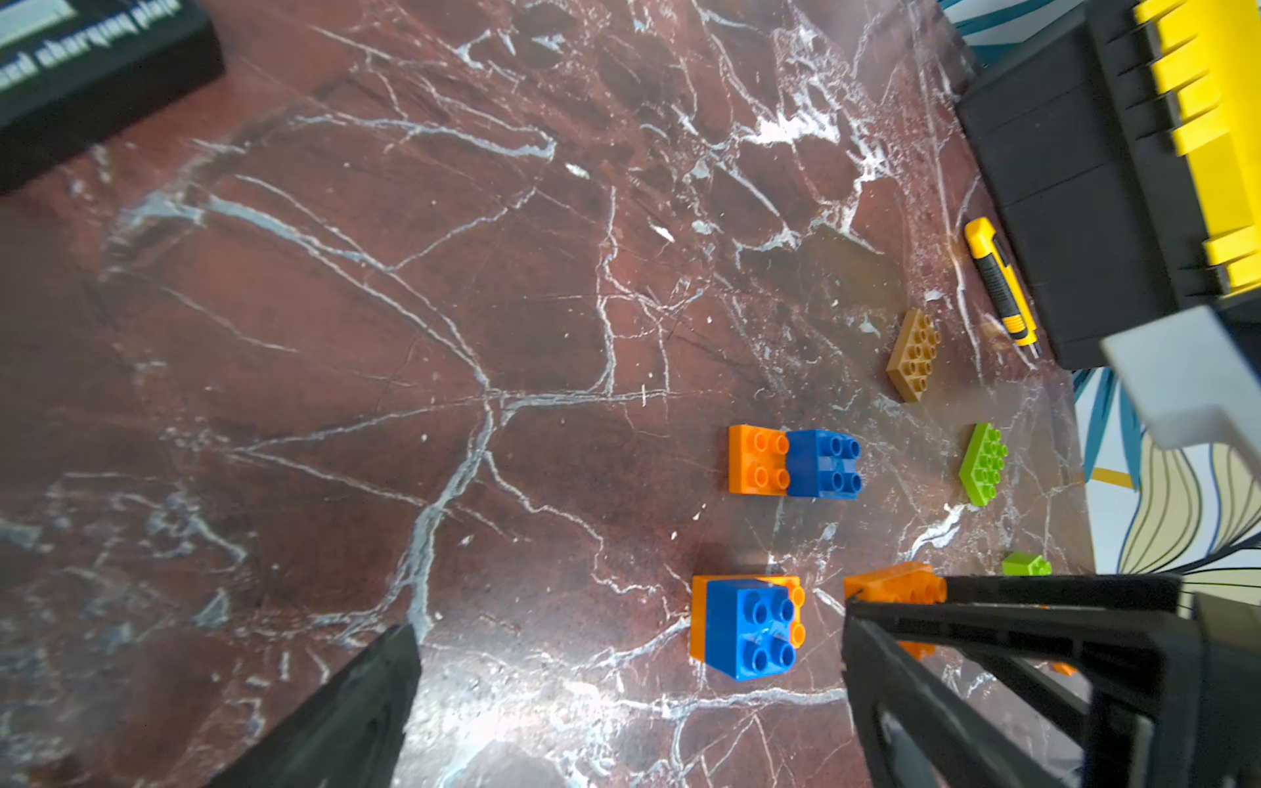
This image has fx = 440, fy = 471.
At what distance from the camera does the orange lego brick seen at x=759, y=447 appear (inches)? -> 8.6 inches
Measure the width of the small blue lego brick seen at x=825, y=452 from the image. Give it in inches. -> 1.5 inches
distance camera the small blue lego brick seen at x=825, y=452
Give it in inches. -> 8.6 inches
